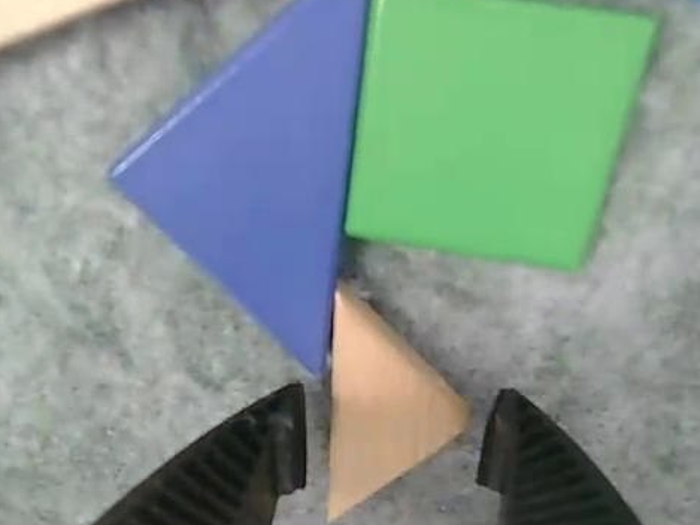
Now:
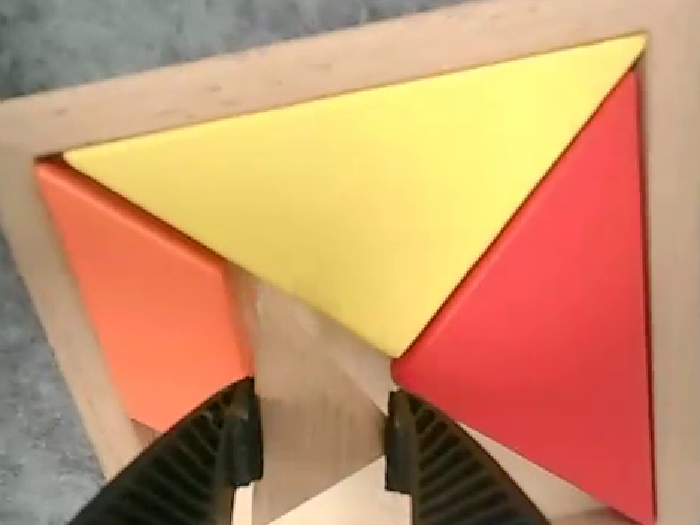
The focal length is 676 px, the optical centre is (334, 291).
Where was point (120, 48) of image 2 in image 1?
out of view
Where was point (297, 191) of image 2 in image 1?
out of view
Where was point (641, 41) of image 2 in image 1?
out of view
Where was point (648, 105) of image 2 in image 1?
out of view
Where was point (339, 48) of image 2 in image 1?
out of view
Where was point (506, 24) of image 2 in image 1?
out of view
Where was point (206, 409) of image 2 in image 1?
on the gripper
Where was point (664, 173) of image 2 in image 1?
out of view
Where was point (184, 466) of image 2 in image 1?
on the gripper
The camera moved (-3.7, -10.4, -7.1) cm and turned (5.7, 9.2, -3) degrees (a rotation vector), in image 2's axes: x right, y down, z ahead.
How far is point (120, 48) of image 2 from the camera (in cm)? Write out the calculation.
Same point in image 1: out of view, so can't triangulate
Estimated depth: about 11.7 cm
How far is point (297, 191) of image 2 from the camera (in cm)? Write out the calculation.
Same point in image 1: out of view, so can't triangulate
Estimated depth: about 11.8 cm
